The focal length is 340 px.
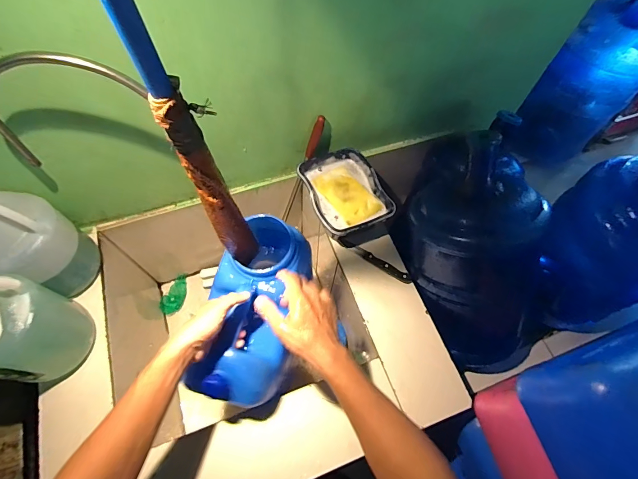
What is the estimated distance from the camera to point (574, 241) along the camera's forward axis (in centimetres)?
70.1

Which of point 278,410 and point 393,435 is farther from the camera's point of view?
point 278,410

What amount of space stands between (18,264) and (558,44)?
117.8cm

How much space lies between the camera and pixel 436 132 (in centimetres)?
94.5

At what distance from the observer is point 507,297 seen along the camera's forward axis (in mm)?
694

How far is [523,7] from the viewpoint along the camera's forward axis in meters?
0.700

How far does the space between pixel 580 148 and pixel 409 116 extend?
1.995 ft

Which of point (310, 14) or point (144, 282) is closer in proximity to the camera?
point (310, 14)

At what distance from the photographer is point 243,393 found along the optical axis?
55.8 centimetres

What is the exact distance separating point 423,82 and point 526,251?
0.430 m

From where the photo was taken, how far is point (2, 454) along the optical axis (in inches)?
25.21

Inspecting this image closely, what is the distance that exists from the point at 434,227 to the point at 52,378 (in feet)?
2.441

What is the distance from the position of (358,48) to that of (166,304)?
2.940 feet

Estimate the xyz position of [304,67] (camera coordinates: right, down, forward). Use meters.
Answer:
(-0.026, -0.314, 0.628)

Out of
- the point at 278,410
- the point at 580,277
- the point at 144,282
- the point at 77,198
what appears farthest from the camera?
the point at 144,282

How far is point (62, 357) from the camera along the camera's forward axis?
0.597 m

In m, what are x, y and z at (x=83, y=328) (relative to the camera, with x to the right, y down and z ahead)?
(-0.417, 0.157, 0.607)

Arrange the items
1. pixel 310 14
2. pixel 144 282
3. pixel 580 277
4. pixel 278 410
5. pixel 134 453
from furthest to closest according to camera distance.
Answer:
pixel 144 282, pixel 580 277, pixel 278 410, pixel 310 14, pixel 134 453

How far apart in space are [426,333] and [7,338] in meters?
0.691

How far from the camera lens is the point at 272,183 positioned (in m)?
0.873

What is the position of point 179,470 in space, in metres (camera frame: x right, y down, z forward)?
(-0.235, 0.389, 0.578)

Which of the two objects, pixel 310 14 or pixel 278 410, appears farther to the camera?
pixel 278 410

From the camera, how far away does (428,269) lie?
2.302 ft
